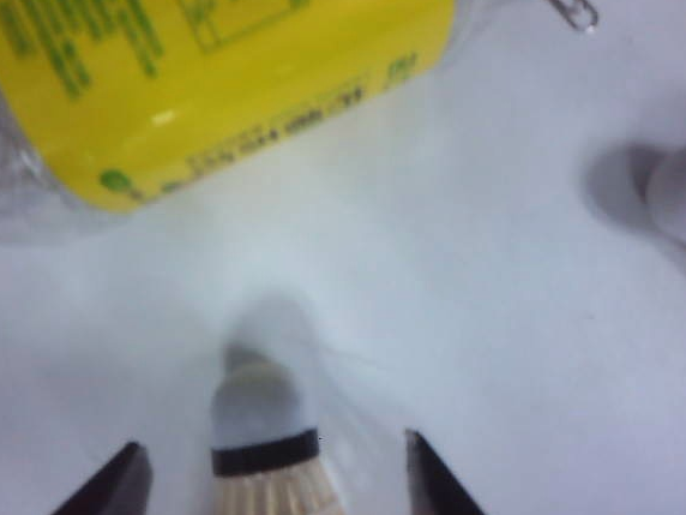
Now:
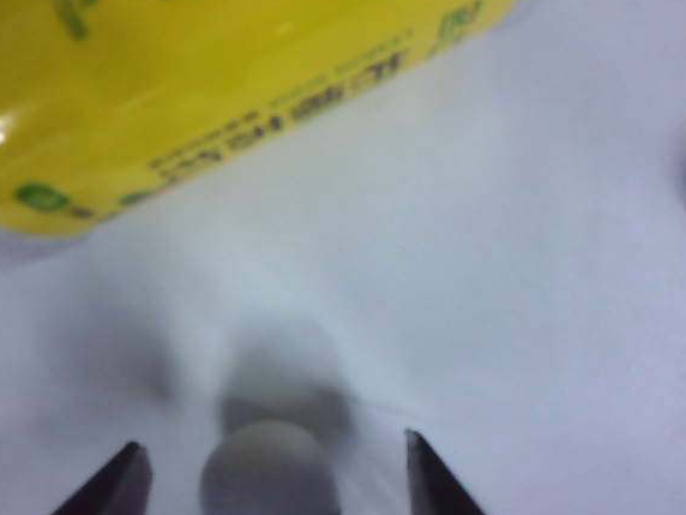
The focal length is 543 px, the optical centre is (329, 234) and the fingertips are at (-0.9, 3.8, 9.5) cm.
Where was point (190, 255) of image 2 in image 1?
[206, 234]
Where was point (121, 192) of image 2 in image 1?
[164, 181]
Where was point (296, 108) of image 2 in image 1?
[288, 125]
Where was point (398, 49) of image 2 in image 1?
[359, 86]
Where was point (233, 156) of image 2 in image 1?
[242, 158]
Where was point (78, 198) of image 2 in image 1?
[137, 184]
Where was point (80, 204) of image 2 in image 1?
[137, 188]
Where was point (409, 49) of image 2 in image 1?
[367, 86]
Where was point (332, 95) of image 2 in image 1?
[314, 116]
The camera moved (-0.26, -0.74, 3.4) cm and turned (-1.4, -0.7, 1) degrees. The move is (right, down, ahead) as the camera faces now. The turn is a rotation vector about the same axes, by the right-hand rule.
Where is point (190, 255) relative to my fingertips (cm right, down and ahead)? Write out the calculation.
Match in image 1: (206, 234)
Lens distortion: small
With the camera's turn undone = (206, 234) rotated by (1.4, 0.7, -1) degrees = (213, 223)
Parallax in y = 223 - 255 = -32 px
Pixels from centre = 223 - 234 = -11 px
Depth = (focal length · move down - pixels from centre · move ahead) / parallax = (543 · (-0.74) - (-11) · 3.4) / (-32) = (-401.82 - (-37.4)) / (-32) = -364.42 / (-32) = 11.4 cm
Right of the camera = (x - centre x) · depth / focal length = (190 - 329) · 11.4 / 543 = -2.9 cm
Down from the camera = (y - centre y) · depth / focal length = (255 - 234) · 11.4 / 543 = 0.4 cm
Offset = (right, down, depth) - fingertips = (-2.9, 0.4, 11.4) - (-0.9, 3.8, 9.5) = (-2.0, -3.4, 1.9) cm
Between the fingers? no
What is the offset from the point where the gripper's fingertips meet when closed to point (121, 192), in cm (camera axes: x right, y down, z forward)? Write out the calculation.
Match in image 1: (164, 181)
Lens distortion: small
With the camera's turn undone = (164, 181) rotated by (1.4, 0.7, -1) degrees = (170, 171)
Parallax in x = 170 - 121 = 49 px
Pixels from centre = 170 - 329 = -159 px
Depth = (focal length · move right - pixels from centre · move ahead) / parallax = (543 · (-0.26) - (-159) · 3.4) / 49 = (-141.18 - (-540.6)) / 49 = 399.42 / 49 = 8.2 cm
Right of the camera = (x - centre x) · depth / focal length = (121 - 329) · 8.2 / 543 = -3.1 cm
Down from the camera = (y - centre y) · depth / focal length = (192 - 234) · 8.2 / 543 = -0.6 cm
Offset = (right, down, depth) - fingertips = (-3.1, -0.6, 8.2) - (-0.9, 3.8, 9.5) = (-2.2, -4.4, -1.3) cm
Between the fingers? no
